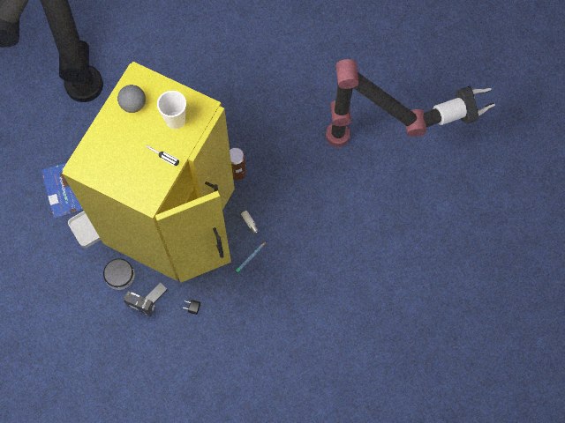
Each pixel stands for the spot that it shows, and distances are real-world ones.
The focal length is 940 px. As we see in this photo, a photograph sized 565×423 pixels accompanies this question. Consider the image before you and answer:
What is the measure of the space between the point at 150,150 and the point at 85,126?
0.696m

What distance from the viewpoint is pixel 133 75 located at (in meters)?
2.277

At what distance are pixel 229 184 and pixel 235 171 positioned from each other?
0.181 feet

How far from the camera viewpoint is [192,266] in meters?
2.582

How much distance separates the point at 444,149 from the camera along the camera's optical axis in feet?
9.241

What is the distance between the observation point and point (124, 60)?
9.552 ft

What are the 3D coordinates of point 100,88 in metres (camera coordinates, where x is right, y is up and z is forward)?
(-0.554, 0.374, 2.850)

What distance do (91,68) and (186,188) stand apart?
27.85 inches

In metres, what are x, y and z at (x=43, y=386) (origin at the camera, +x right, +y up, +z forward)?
(-0.656, -0.481, 2.576)

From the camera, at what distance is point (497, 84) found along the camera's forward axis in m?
2.890

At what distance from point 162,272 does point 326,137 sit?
635 mm

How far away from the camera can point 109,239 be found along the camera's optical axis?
2.608 m

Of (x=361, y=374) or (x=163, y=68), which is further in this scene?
(x=163, y=68)

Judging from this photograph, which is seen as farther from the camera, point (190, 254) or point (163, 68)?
point (163, 68)

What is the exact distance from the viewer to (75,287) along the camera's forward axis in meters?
2.669

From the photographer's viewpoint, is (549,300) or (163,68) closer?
(549,300)

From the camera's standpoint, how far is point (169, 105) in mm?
2209

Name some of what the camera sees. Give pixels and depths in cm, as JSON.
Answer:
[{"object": "cup", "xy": [172, 108], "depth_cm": 222.7}, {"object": "block", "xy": [157, 293], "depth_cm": 265.0}]
